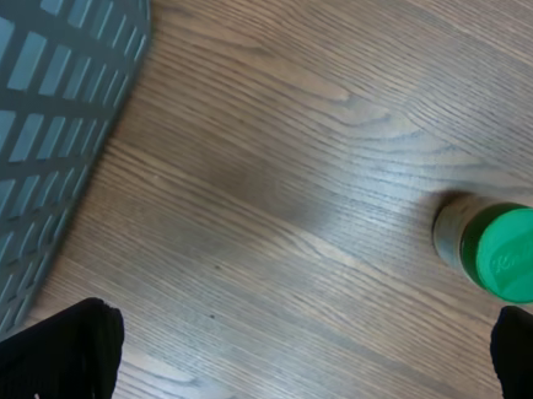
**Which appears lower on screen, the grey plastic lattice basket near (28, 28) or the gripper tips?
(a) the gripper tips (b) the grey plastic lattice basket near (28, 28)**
a

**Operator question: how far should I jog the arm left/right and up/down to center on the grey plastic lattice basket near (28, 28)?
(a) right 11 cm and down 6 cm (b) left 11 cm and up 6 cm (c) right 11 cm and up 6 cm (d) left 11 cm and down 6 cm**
b

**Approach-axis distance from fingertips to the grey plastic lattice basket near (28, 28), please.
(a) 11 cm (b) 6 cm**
a

